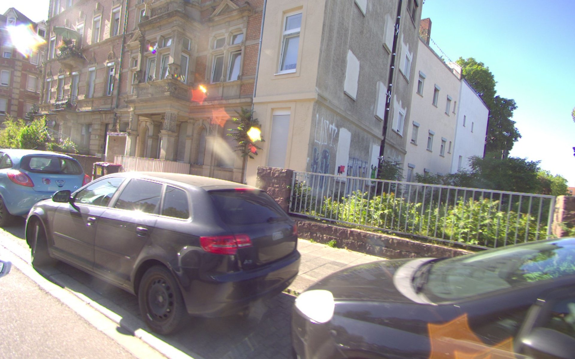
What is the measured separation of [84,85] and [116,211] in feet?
77.7

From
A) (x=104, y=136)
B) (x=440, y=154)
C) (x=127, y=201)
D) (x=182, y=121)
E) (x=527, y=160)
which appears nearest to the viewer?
(x=127, y=201)

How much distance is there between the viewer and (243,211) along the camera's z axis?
3282 millimetres

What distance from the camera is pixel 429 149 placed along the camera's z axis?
25093 mm

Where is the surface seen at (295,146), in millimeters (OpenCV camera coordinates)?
(235, -1457, 10798)

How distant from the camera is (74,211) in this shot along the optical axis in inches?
142

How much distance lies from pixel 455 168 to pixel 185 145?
84.1 ft

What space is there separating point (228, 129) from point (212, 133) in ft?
2.48

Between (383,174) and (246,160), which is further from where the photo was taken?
(383,174)

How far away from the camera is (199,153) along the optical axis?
1458cm

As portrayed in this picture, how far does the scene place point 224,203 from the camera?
308 cm

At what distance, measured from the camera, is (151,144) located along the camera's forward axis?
1641 centimetres

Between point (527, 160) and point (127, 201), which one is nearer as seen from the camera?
point (127, 201)

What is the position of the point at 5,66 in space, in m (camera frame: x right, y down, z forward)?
(-36.09, -14.88, 37.64)

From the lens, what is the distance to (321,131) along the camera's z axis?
11085 millimetres

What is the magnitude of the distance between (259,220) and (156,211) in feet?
3.37

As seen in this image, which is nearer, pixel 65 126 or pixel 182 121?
pixel 182 121

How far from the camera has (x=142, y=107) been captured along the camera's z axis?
587 inches

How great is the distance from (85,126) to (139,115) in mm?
9439

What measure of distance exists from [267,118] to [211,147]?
3366 mm

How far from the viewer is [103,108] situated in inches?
772

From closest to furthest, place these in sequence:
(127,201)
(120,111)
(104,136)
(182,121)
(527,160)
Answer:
(127,201) → (182,121) → (120,111) → (104,136) → (527,160)

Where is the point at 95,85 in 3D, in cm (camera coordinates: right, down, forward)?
(-1351, -685, 2065)
